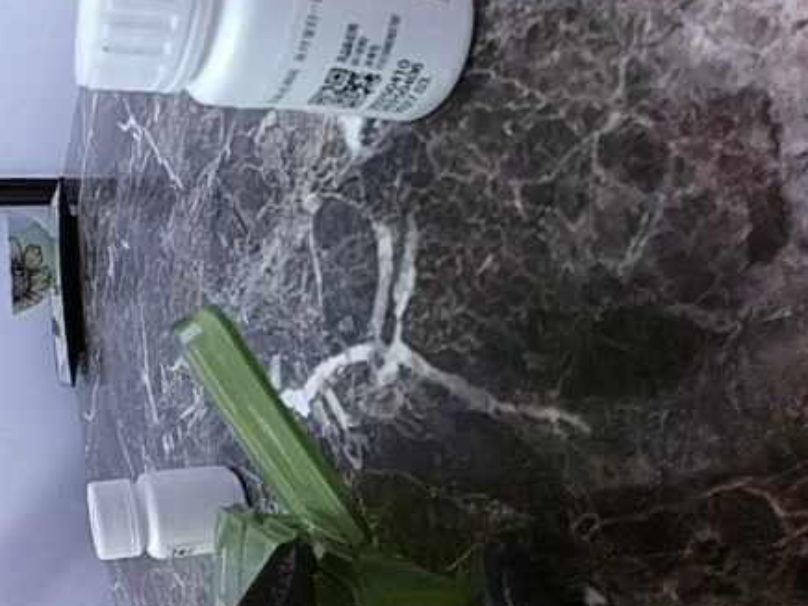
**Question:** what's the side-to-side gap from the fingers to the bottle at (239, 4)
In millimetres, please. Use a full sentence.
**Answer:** Seen from the wrist camera, the bottle at (239, 4) is offset from the fingertips by 20 mm to the left.

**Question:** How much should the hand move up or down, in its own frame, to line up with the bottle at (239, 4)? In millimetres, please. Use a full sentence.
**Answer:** The up/down offset of the bottle at (239, 4) from the tool axis, in the tool frame, is 83 mm up.

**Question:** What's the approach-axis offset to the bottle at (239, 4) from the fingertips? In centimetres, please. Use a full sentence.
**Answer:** Along the tool axis, the bottle at (239, 4) sits beyond the tool tip by 2.0 cm.

